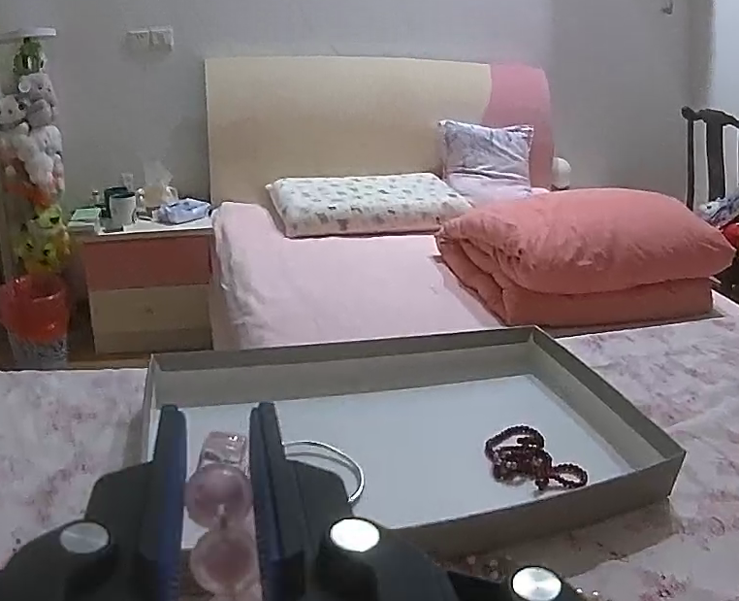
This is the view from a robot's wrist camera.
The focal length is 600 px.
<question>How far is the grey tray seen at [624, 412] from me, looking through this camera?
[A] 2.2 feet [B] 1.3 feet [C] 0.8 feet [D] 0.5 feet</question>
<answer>B</answer>
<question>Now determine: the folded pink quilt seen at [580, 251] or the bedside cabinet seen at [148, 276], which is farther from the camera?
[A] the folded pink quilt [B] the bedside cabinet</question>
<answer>B</answer>
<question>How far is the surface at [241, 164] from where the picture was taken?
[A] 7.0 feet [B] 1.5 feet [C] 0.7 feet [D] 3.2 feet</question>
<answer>A</answer>
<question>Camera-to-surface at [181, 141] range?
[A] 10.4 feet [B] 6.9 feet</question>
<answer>B</answer>
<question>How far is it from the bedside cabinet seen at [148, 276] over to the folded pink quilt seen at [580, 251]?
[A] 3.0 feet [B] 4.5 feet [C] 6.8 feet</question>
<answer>B</answer>
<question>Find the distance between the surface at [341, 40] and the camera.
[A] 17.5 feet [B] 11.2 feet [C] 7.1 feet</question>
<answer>C</answer>
